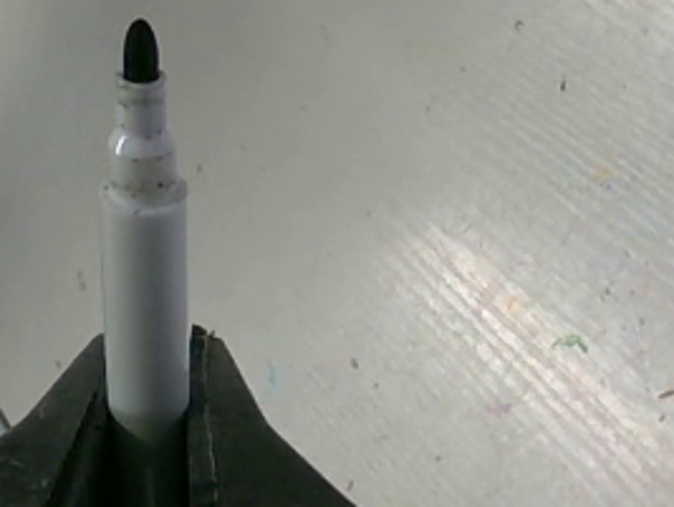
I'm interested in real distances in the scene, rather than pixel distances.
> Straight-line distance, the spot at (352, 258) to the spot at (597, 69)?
Approx. 10 centimetres
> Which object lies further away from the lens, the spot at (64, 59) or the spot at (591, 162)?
The spot at (64, 59)
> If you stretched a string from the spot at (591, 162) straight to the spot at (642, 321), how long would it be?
Approx. 5 centimetres
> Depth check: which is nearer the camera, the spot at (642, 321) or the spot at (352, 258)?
The spot at (642, 321)
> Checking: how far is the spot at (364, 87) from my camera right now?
Approx. 36 centimetres
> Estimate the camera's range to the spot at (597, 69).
Approx. 32 centimetres
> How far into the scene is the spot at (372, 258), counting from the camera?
Approx. 36 centimetres
